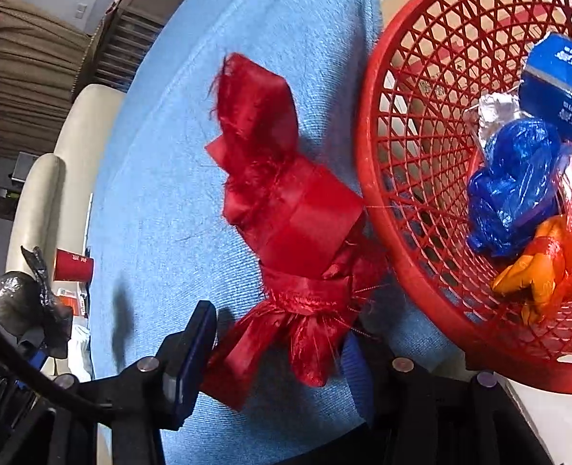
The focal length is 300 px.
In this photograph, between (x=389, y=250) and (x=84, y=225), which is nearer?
(x=389, y=250)

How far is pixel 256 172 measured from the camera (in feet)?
0.315

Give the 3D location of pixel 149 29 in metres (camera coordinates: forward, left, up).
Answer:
(1.547, 0.935, 1.426)

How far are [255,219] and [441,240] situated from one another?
120mm

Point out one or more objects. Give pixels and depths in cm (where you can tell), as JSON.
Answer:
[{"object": "orange bag", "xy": [554, 270]}, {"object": "black bag", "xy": [15, 299]}, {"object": "blue bag", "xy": [511, 188], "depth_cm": 13.0}, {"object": "red mesh basket", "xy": [410, 198]}]

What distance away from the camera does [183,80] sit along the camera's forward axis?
268 millimetres

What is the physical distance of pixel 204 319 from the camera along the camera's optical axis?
0.099 metres

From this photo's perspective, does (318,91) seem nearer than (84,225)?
Yes

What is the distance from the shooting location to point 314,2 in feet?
0.446

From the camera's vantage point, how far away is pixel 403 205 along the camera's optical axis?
150 millimetres

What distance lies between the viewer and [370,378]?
7.2cm

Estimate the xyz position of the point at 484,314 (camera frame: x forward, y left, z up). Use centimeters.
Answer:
(11.1, -9.2, -3.8)

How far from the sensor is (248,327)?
0.102m

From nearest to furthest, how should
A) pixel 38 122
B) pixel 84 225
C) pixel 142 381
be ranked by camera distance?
1. pixel 142 381
2. pixel 84 225
3. pixel 38 122

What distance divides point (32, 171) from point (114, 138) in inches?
14.24

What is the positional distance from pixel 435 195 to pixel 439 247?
0.047m

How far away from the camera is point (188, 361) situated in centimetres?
7.7

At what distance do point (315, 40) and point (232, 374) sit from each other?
0.516 feet
